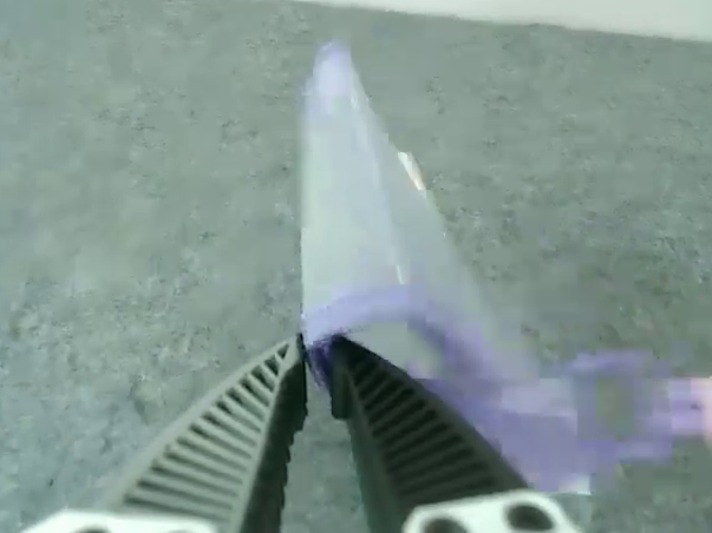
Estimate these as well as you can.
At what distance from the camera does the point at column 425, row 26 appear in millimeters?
~427 millimetres
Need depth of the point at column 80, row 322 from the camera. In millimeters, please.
~263 millimetres
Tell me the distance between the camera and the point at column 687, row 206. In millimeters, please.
~389 millimetres
